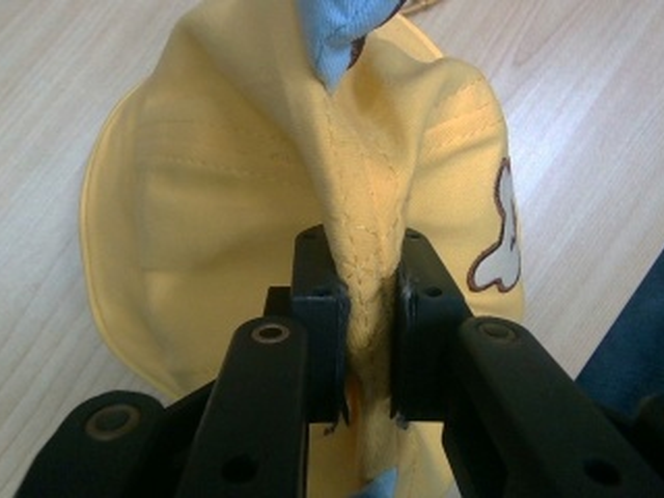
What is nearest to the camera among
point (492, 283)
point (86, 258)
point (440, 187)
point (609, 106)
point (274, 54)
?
point (274, 54)

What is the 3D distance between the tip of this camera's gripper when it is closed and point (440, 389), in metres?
0.039

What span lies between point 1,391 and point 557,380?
248 millimetres

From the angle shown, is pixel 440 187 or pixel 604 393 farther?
pixel 604 393

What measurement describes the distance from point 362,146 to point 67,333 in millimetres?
191

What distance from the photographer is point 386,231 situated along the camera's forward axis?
3.65 inches

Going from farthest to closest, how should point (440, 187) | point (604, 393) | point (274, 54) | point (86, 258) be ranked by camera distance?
point (604, 393) → point (86, 258) → point (440, 187) → point (274, 54)

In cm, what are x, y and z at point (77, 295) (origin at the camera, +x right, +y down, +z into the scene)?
(-12.4, 2.3, 21.5)

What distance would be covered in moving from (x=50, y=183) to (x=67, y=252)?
34mm

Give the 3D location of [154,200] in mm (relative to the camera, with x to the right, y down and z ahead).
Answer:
(-63, -17, 159)

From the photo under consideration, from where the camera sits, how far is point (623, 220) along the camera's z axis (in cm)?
25.0

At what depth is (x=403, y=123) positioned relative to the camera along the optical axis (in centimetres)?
10.7

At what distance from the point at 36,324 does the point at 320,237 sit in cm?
18.0

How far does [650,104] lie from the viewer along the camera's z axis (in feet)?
0.823

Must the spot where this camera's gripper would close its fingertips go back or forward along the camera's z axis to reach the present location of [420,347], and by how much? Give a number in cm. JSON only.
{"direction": "back", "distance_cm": 3.2}

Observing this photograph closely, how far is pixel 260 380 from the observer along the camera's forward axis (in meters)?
0.063

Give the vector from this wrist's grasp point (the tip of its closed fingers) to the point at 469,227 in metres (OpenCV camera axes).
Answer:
(0.038, -0.014, 0.028)

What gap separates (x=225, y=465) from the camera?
0.049 meters

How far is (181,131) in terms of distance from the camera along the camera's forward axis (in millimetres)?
150

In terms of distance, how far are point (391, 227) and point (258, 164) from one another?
6.0 centimetres

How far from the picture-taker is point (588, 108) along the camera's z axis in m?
0.247

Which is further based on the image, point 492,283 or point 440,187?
point 492,283

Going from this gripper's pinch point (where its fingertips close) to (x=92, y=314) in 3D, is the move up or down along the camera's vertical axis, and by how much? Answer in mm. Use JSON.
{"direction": "down", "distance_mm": 23}

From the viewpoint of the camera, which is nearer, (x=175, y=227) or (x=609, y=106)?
(x=175, y=227)

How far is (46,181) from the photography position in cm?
21.3

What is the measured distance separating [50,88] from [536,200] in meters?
0.253

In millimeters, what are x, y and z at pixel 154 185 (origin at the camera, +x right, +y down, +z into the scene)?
(-63, -23, 158)
